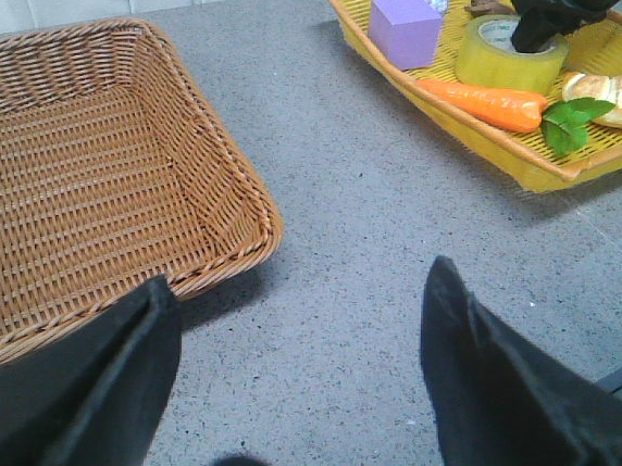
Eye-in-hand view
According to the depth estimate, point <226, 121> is 53.5 cm from the camera.
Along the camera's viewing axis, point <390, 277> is 41.5 cm out.
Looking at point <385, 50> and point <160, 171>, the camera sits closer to point <160, 171>.
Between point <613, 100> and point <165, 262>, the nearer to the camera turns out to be point <165, 262>.
